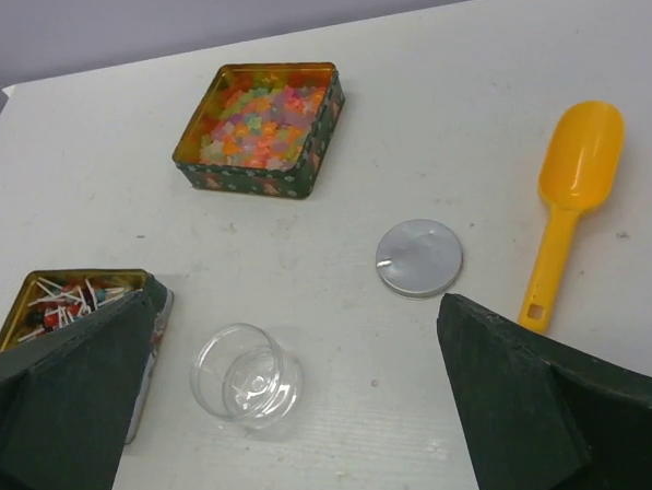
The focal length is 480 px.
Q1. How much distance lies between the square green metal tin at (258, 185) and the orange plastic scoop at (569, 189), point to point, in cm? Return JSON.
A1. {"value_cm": 32.0}

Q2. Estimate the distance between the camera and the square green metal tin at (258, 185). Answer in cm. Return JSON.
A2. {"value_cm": 55.2}

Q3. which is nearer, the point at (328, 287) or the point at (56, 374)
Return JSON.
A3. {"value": "point at (56, 374)"}

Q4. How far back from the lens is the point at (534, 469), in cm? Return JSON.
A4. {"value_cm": 9.1}

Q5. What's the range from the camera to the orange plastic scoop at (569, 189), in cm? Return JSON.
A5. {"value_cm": 42.8}

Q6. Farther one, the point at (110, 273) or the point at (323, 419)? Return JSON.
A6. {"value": "point at (110, 273)"}

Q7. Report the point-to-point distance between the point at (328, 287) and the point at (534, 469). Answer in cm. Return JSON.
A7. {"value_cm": 39.9}

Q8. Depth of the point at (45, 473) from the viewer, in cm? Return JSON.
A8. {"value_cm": 8.5}

